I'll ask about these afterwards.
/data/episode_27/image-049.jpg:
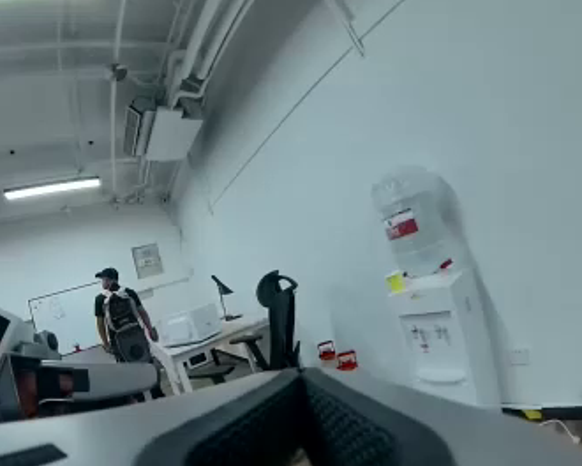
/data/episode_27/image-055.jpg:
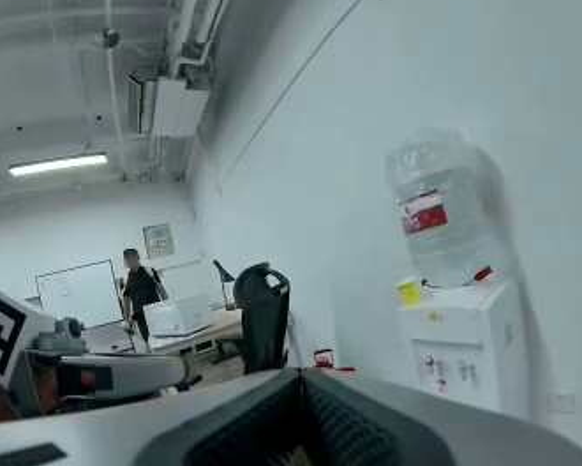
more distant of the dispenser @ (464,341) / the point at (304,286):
point at (304,286)
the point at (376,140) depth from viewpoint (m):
1.1
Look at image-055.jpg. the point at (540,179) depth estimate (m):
0.6
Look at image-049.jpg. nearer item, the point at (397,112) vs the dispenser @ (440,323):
dispenser @ (440,323)
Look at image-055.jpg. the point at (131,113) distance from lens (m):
2.4
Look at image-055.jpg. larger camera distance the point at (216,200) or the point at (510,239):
point at (216,200)
